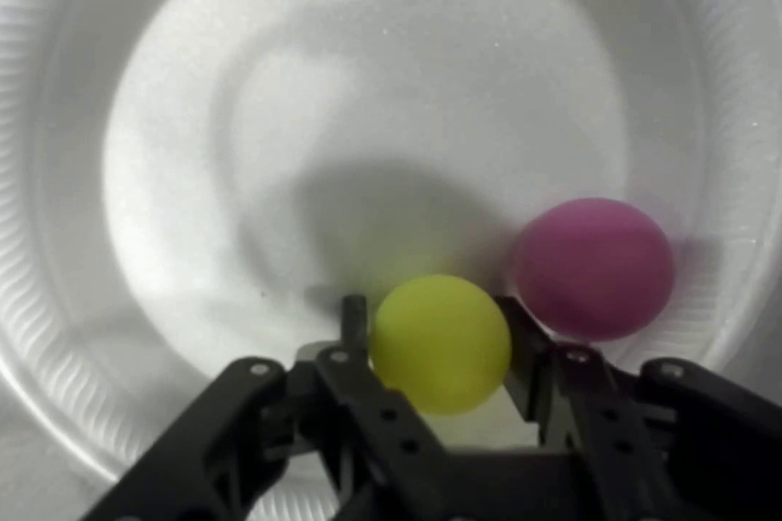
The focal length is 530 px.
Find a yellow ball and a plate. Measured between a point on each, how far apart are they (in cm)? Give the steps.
Yellow ball: at (440, 348), depth ≈ 14.6 cm
Plate: at (174, 217), depth ≈ 15.6 cm
Difference in the image plane ≈ 8.5 cm
Depth difference = 15.6 − 14.6 = 1.0 cm
Total distance = √(difference in the image plane² + depth difference²) = √(8.5² + 1.0²) = 8.6 cm
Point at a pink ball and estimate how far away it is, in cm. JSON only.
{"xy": [594, 270], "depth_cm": 14.8}
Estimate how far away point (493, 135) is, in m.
0.16
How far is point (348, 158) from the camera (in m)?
0.15
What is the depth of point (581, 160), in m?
0.16
